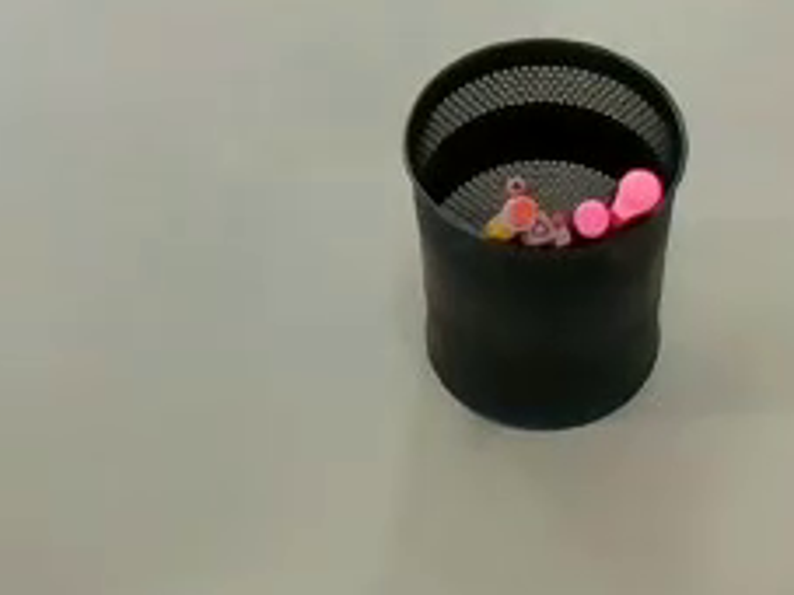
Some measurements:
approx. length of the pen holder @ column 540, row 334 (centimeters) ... 12.7
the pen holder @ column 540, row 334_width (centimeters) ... 7.1
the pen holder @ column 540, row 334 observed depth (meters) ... 0.370
